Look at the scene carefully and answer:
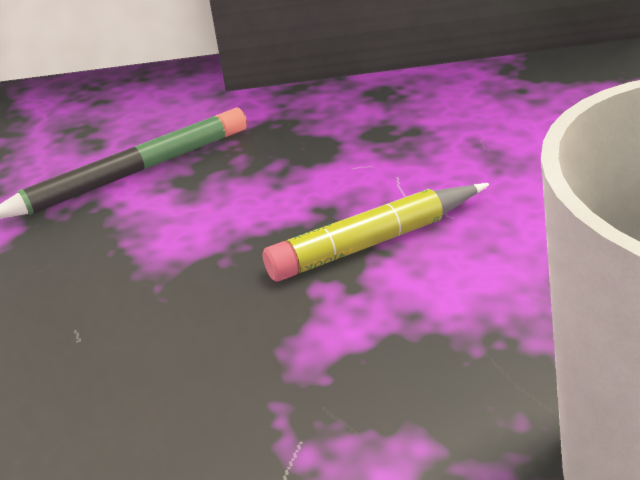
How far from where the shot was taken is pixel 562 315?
0.15 metres

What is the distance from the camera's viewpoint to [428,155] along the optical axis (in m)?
0.32

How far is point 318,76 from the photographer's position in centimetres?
39.1

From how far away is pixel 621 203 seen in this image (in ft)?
0.57

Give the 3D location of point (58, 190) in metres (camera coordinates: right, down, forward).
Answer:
(-0.105, -0.020, 0.311)

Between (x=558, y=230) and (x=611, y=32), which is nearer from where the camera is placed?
(x=558, y=230)

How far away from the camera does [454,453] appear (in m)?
0.20

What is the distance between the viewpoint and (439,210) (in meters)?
0.28

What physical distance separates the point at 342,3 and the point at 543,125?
0.371ft

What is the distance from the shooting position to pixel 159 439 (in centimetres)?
21.1

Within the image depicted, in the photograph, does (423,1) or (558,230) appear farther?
(423,1)

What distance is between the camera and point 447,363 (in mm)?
224

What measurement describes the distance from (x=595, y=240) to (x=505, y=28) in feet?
0.94

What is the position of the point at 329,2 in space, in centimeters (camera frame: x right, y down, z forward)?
(0.5, -11.3, 37.0)

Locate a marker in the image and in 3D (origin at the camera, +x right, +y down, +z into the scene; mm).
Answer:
(363, 230), at (15, -3, 265)

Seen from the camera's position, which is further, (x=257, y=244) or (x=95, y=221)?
(x=95, y=221)

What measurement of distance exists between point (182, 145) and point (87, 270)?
8.1cm

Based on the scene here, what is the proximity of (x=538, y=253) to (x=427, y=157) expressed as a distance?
76mm
